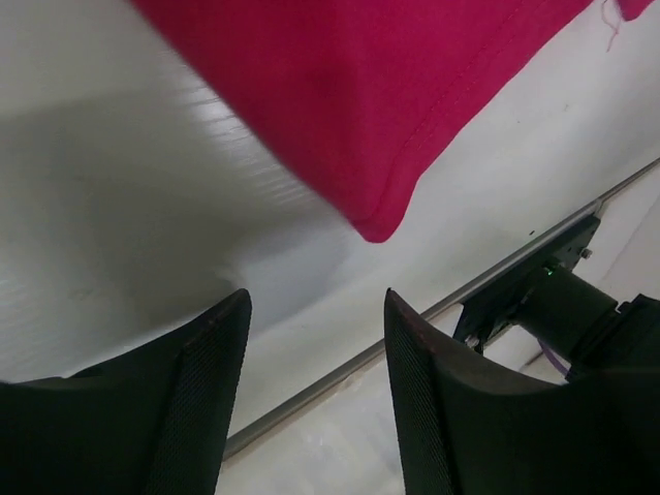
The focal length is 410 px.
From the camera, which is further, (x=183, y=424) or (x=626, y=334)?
(x=626, y=334)

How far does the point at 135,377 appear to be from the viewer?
71 millimetres

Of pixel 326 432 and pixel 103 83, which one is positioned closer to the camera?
pixel 103 83

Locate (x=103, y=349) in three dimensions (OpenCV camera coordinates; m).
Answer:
(-0.072, 0.032, 0.128)

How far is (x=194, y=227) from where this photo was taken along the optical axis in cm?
12.3

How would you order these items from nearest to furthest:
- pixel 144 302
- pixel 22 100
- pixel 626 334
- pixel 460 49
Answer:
pixel 22 100, pixel 144 302, pixel 460 49, pixel 626 334

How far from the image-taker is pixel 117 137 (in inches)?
3.76

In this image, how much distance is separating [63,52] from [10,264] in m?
0.052

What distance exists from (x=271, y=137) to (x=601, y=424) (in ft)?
0.351

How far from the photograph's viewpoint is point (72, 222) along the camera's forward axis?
10.0cm

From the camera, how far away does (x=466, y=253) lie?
257 mm

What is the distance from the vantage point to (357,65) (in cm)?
12.4

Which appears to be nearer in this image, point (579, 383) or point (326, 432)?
point (579, 383)

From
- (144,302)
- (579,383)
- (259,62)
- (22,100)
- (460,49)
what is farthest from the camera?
(460,49)

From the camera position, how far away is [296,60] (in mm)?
110

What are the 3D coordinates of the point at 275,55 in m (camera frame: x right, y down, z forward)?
(-0.014, -0.050, 0.105)

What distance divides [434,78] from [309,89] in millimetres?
57

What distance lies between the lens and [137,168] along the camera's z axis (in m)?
0.103

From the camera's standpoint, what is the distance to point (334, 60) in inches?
4.61

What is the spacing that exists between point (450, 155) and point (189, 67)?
125mm

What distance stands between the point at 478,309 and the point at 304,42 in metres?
0.247

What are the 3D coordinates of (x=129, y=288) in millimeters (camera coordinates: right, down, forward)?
(-60, 12, 121)
